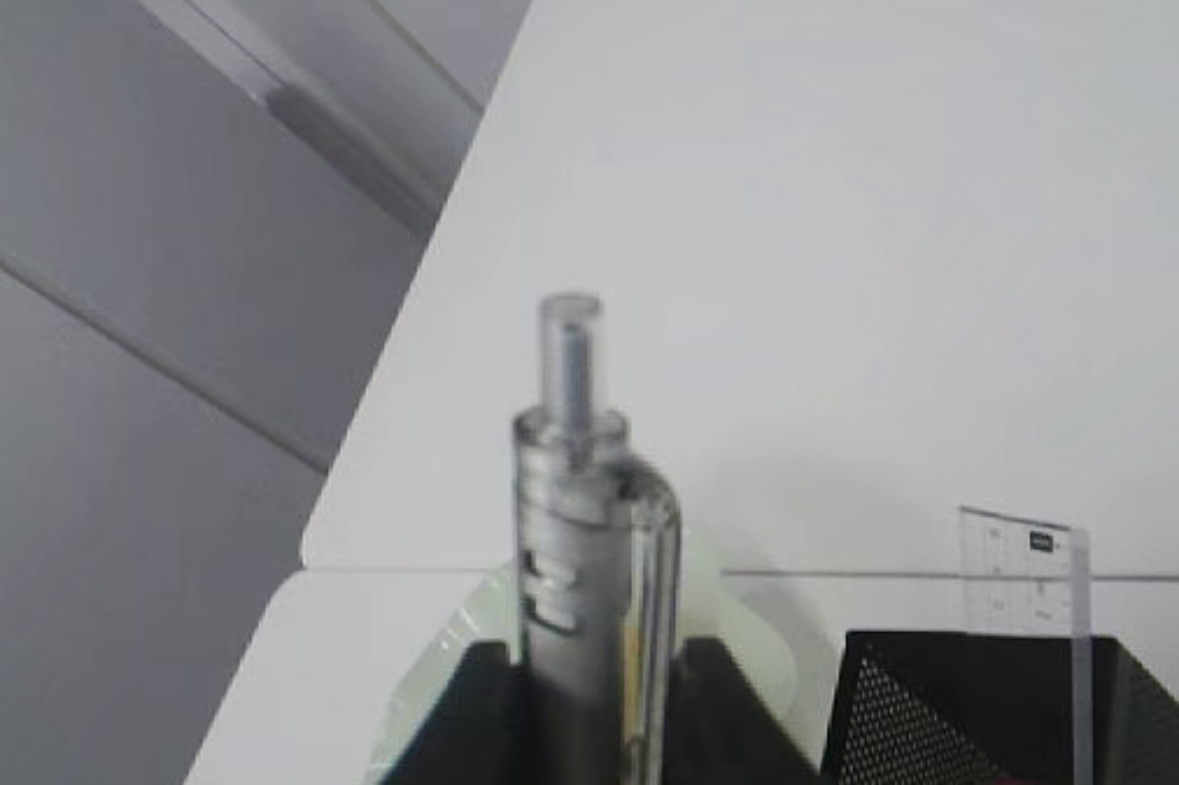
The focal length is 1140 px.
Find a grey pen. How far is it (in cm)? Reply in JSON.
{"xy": [597, 513], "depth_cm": 10.1}
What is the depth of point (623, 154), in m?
0.745
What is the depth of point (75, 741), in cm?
107.0
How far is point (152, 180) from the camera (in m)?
1.168
